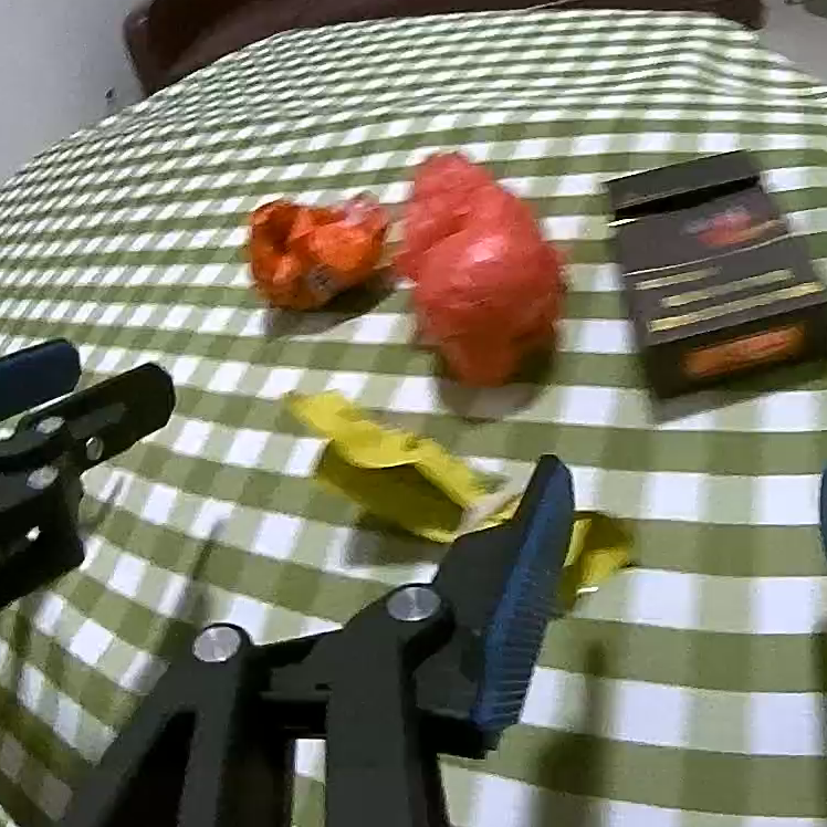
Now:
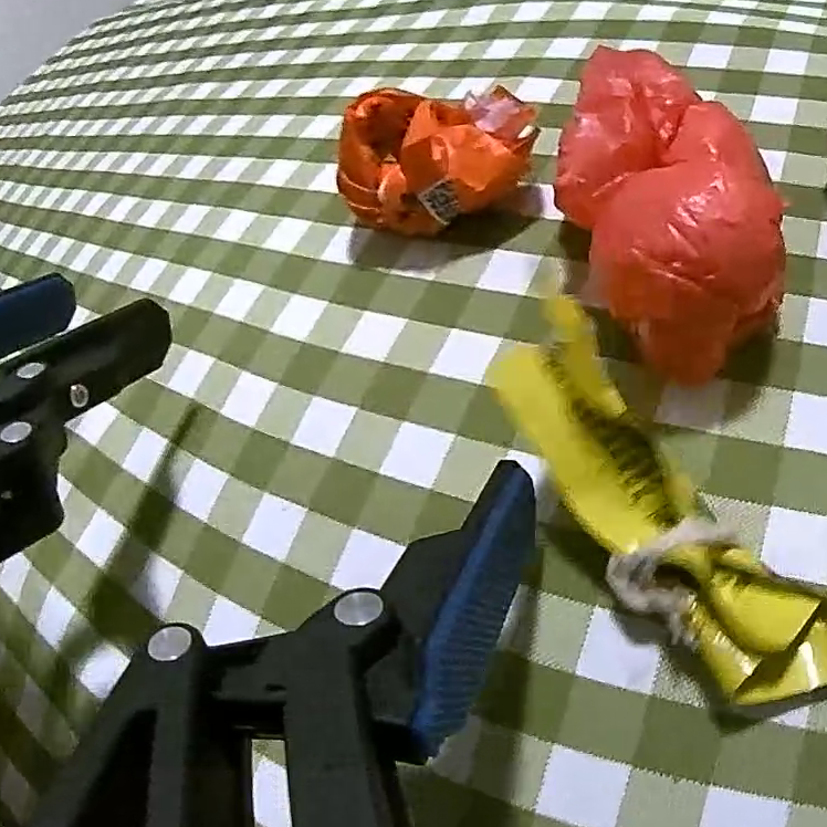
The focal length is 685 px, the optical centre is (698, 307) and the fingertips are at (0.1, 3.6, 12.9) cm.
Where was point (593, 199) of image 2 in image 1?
[414, 266]
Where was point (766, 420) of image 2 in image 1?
[545, 407]
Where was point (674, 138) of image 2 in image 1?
[468, 214]
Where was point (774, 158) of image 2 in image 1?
[567, 222]
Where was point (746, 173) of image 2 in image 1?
[517, 232]
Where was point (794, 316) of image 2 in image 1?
[573, 334]
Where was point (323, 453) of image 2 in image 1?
[245, 467]
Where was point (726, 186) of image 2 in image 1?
[499, 244]
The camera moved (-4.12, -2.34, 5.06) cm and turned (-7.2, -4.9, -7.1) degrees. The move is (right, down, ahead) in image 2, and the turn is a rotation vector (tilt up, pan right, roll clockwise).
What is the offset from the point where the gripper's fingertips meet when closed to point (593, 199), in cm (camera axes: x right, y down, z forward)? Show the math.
Same point in image 1: (414, 266)
Lens distortion: too large to triangulate
Depth by eye ≈ 14.4 cm
Right of the camera = (x - centre x) * depth / focal length = (593 - 698) * 14.4 / 685 = -2.2 cm
Down from the camera = (y - centre y) * depth / focal length = (199 - 307) * 14.4 / 685 = -2.3 cm
Offset = (right, down, depth) - fingertips = (-2.2, -2.3, 14.4) - (0.1, 3.6, 12.9) = (-2.3, -5.9, 1.5) cm
Between the fingers? no
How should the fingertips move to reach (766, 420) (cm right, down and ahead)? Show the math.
Same point in image 1: (545, 407)
Lens distortion: small
Without the rotation = (545, 407) rotated by (7.2, 4.9, 7.1) degrees = (601, 304)
Parallax in x = 601 - 766 = -165 px
Pixels from centre = 601 - 698 = -97 px
Depth = (focal length * move right - pixels from centre * move ahead) / parallax = (685 * (-4.12) - (-97) * 5.06) / (-165) = (-2822.2 - (-490.82)) / (-165) = -2331.38 / (-165) = 14.1 cm
Right of the camera = (x - centre x) * depth / focal length = (766 - 698) * 14.1 / 685 = 1.4 cm
Down from the camera = (y - centre y) * depth / focal length = (420 - 307) * 14.1 / 685 = 2.3 cm
Offset = (right, down, depth) - fingertips = (1.4, 2.3, 14.1) - (0.1, 3.6, 12.9) = (1.3, -1.3, 1.2) cm
Between the fingers? maybe
